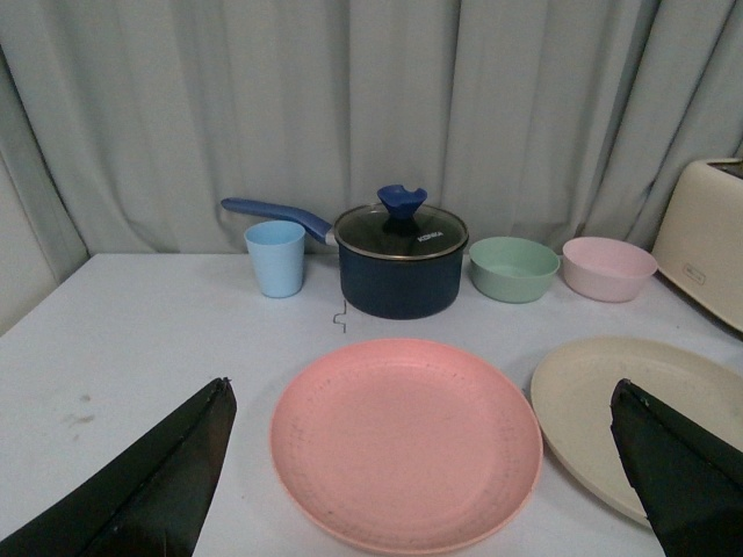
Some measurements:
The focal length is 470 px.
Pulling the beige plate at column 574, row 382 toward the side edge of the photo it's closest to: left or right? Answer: Right
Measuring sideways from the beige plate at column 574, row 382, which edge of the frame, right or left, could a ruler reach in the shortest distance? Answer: Right
